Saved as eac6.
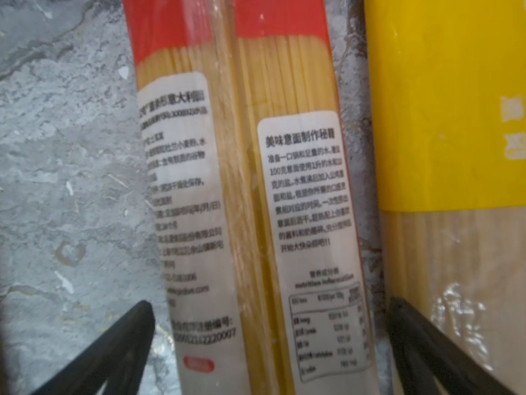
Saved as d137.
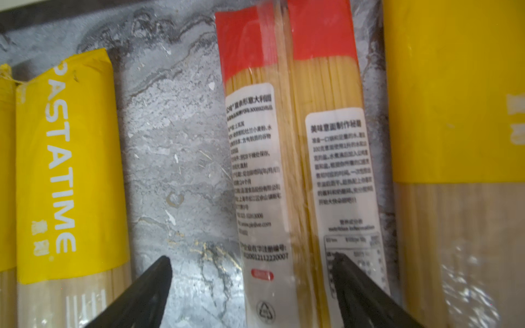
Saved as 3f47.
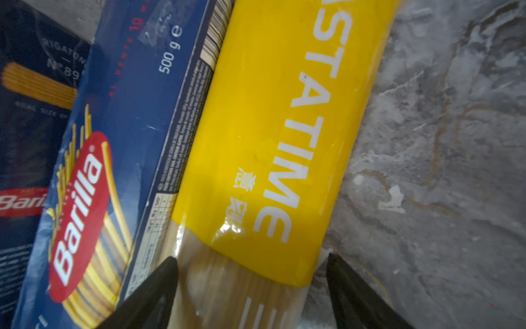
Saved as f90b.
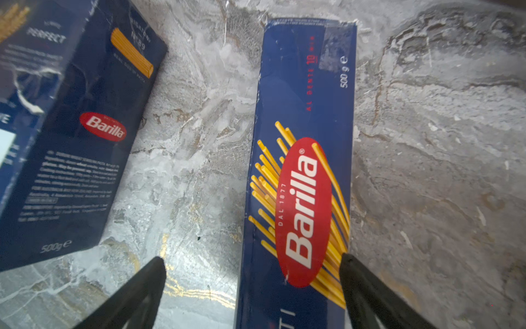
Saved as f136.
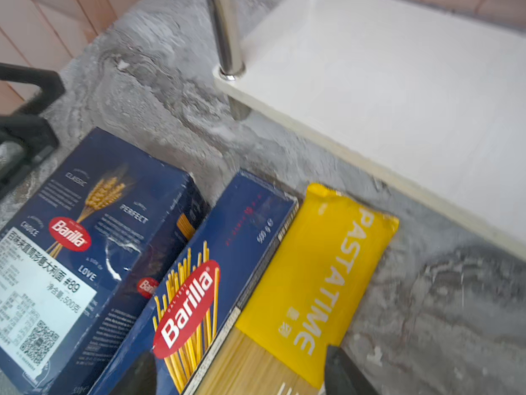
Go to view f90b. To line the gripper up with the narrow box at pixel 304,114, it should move 1.5 in to the right and 2.3 in up.
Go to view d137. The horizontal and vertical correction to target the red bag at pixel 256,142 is 0.2 in to the right and 2.0 in up.
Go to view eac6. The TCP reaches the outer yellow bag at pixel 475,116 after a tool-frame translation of 3.1 in to the right, 2.6 in up and 1.1 in forward.
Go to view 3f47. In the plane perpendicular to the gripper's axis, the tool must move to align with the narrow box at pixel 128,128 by 2.3 in to the left and 2.4 in up.
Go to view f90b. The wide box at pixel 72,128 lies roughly 5.5 in from the fingertips.
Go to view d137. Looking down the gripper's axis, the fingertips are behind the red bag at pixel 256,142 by 1.4 in.
